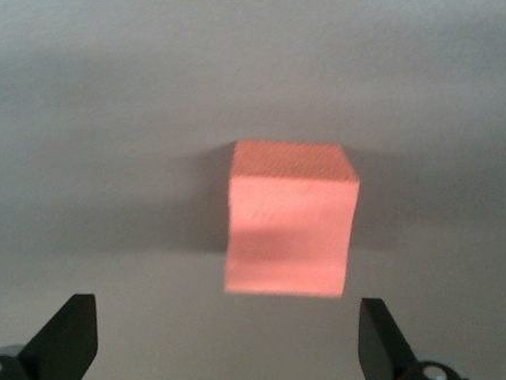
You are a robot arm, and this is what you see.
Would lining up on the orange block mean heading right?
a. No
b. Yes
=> b. Yes
